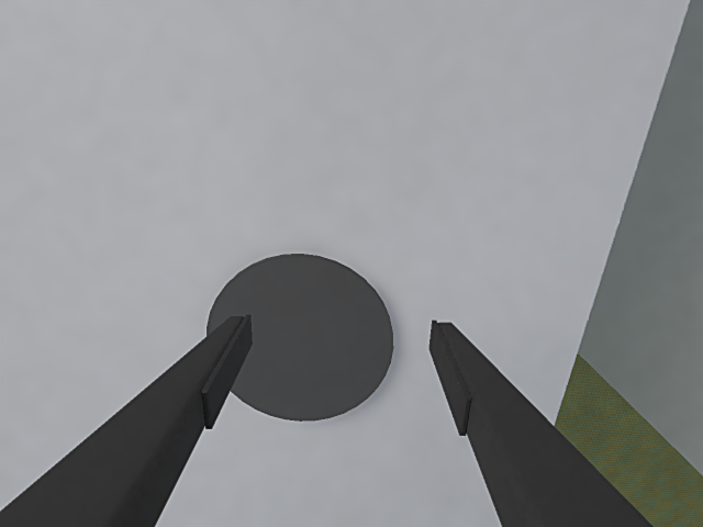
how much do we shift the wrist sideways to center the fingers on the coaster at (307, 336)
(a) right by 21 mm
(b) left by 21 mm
b
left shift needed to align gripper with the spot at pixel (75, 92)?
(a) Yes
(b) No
a
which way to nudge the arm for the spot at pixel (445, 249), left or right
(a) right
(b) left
a
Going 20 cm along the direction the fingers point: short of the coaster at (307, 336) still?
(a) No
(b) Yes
a
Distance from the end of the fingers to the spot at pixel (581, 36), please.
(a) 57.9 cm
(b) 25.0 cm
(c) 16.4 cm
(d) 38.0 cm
c
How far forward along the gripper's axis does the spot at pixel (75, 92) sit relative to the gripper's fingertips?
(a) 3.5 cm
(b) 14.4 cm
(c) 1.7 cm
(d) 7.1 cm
d
